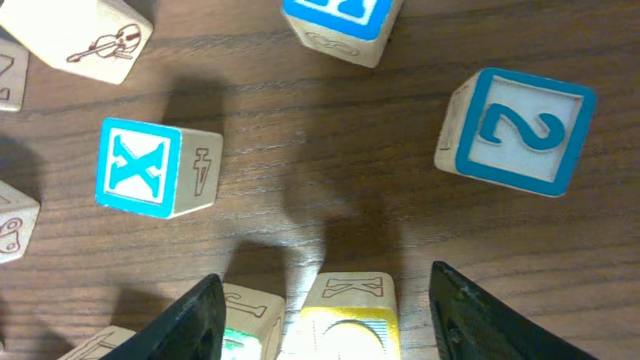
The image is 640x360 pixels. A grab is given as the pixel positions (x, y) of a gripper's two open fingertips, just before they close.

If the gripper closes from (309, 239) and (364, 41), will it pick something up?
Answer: No

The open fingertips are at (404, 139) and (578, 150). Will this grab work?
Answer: Yes

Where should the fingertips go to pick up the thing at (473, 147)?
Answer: [[447, 236], [533, 33]]

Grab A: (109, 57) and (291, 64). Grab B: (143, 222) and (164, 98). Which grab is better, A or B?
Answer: B

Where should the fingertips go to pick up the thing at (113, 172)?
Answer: [[119, 240], [250, 91]]

